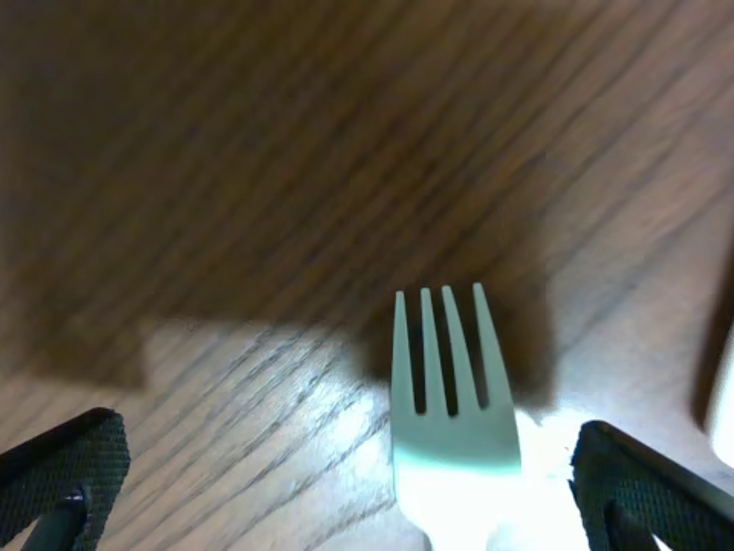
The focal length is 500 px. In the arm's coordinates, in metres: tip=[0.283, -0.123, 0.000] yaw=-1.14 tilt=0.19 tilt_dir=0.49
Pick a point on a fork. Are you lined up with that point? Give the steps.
Fork: at (457, 450)
Where the gripper would land: (345, 418)
Gap right in the image: about 0.022 m
Gap up in the image: about 0.002 m
Image right, in the arm's axes = (cos(yaw), sin(yaw)) = (cos(-1.14), sin(-1.14)) = (0.418, -0.909)
Image up, in the arm's axes = (-sin(yaw), cos(yaw)) = (0.909, 0.418)
Move = gap right * image right + gap up * image up = 0.022 * (0.418, -0.909) + 0.002 * (0.909, 0.418) = (0.011, -0.019) m
Target = tip + move = (0.283, -0.123) + (0.011, -0.019) = (0.294, -0.142) m
Distance to move = sqrt(0.011^2 + (-0.019)^2) = 0.022 m
Lined up (within 0.02 m)? 0.022 >= 0.02, so no
